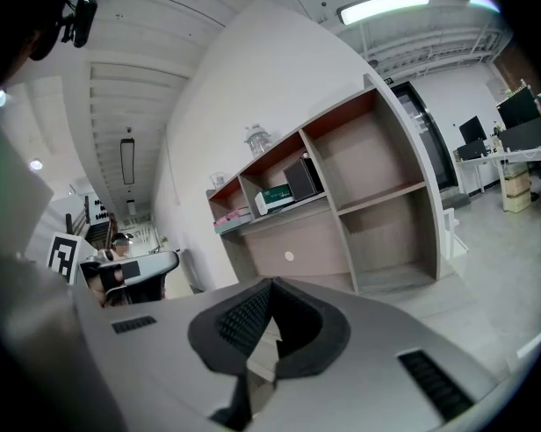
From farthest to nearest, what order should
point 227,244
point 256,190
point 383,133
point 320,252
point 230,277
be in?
point 230,277 > point 227,244 > point 256,190 > point 320,252 > point 383,133

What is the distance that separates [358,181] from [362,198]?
0.06m

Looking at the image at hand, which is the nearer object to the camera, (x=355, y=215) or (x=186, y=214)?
(x=355, y=215)

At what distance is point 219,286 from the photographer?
4.110ft

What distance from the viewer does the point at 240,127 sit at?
0.65 metres

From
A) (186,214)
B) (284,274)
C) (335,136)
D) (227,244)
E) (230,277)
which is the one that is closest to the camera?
(335,136)

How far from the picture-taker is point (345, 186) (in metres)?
0.43

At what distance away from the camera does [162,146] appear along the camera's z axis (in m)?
1.68

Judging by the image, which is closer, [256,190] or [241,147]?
[256,190]

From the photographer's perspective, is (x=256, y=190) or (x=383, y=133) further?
(x=256, y=190)

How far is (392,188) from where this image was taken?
0.33m

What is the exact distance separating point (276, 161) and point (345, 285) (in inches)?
22.14

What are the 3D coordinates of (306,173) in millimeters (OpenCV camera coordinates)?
(103, -123, 365)

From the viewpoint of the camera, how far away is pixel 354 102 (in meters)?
0.26

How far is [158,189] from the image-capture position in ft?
7.25

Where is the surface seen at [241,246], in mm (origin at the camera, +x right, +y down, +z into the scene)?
(-178, 189, 806)

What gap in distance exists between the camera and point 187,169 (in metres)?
1.15

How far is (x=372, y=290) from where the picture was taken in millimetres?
324

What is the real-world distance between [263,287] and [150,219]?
209.54 inches

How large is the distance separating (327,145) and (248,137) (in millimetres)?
307

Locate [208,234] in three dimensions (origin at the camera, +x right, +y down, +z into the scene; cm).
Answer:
(-54.7, 16.8, 110.6)

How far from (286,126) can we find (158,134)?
2.39 m

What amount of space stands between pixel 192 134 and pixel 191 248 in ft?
4.22
